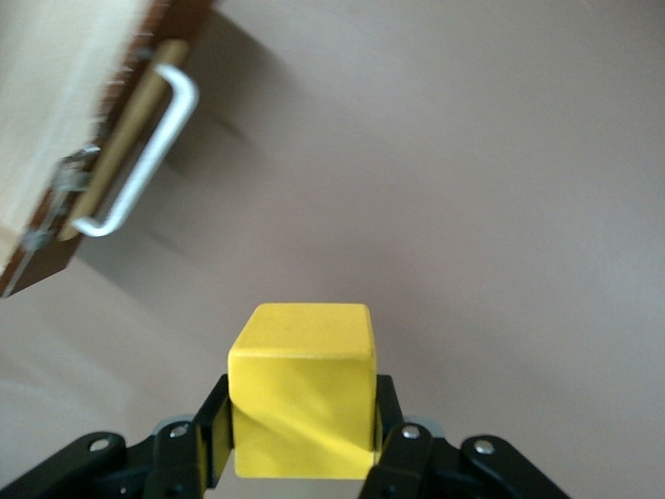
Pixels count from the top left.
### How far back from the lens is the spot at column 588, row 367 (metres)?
It's 0.498 metres away.

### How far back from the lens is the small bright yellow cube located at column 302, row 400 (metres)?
It's 0.136 metres away.

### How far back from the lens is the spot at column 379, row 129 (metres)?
It's 0.452 metres away.

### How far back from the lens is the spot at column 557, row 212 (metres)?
It's 0.455 metres away.

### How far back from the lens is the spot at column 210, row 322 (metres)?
It's 0.536 metres away.

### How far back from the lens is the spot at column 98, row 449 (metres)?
It's 0.105 metres away.

